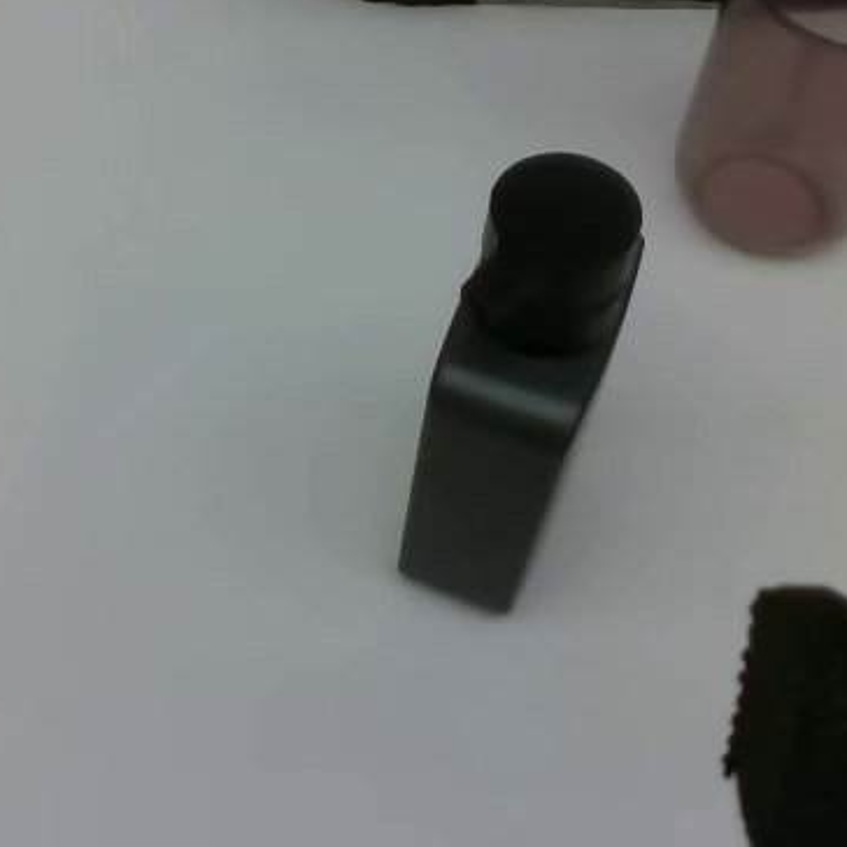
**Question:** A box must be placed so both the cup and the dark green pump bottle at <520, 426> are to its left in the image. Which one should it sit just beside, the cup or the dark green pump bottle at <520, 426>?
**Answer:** the cup

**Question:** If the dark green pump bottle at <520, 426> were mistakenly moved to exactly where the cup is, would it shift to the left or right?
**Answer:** right

